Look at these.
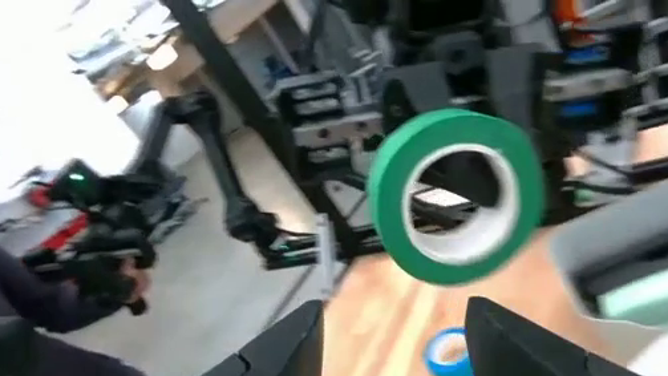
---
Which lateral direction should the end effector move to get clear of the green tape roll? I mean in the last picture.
left

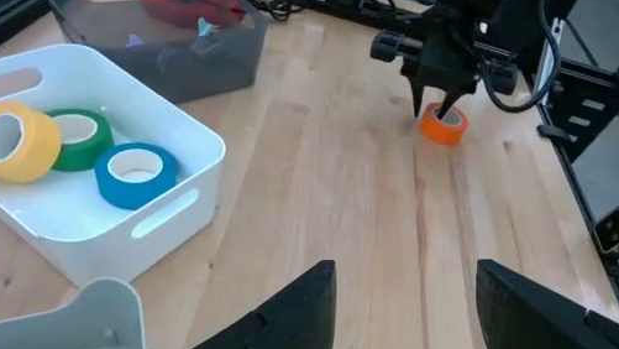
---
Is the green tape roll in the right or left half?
left

